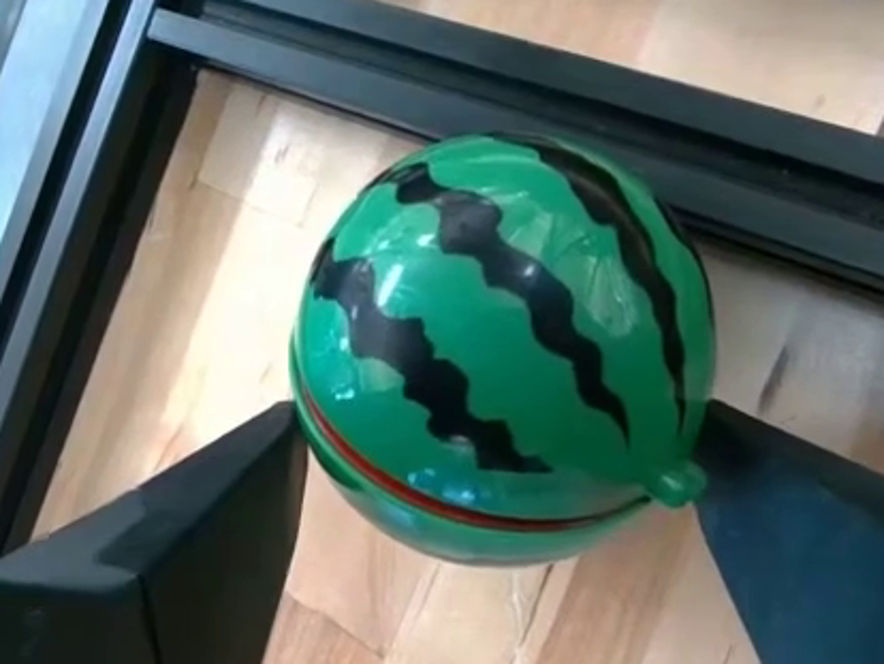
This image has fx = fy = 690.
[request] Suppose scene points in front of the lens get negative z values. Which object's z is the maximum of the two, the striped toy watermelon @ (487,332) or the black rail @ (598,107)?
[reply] The striped toy watermelon
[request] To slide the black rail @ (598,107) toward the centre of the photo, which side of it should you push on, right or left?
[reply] Right
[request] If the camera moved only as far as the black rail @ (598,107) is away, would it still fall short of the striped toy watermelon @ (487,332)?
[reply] No
